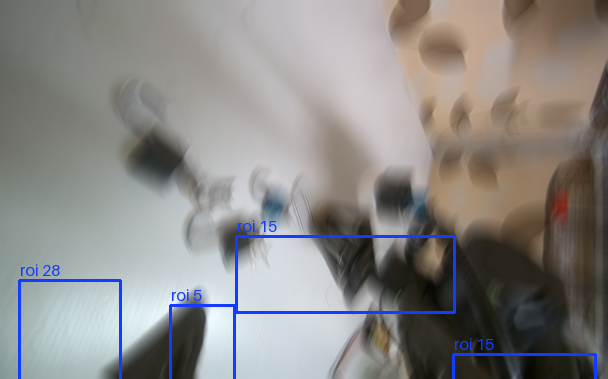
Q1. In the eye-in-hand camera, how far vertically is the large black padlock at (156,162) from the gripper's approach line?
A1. Up by 3.3 cm.

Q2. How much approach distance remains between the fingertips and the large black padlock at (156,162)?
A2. 9.3 cm.

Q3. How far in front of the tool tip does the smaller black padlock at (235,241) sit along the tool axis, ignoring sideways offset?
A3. 11.0 cm.

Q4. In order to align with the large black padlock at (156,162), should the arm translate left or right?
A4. Left.

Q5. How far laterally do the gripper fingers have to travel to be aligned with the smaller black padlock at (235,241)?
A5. Left by 6.7 cm.

